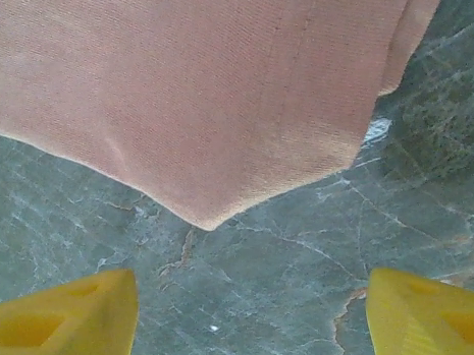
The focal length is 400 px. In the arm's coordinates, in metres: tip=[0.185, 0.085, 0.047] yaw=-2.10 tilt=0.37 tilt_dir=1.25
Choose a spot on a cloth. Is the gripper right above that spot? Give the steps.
Cloth: at (201, 48)
Spot straight below the gripper: (291, 198)
Gap right in the picture ≈ -0.027 m
Gap up in the picture ≈ 0.044 m
Picture right, in the arm's axes = (cos(yaw), sin(yaw)) = (cos(-2.10), sin(-2.10)) = (-0.505, -0.863)
Picture up, in the arm's axes = (-sin(yaw), cos(yaw)) = (0.863, -0.505)
Move = gap right * picture right + gap up * picture up = -0.027 * (-0.505, -0.863) + 0.044 * (0.863, -0.505) = (0.052, 0.001) m
New position = tip + move = (0.185, 0.085) + (0.052, 0.001) = (0.237, 0.086) m
Distance to move = sqrt(0.052^2 + 0.001^2) = 0.052 m
Lined up (within 0.02 m)? 0.052 >= 0.02, so no
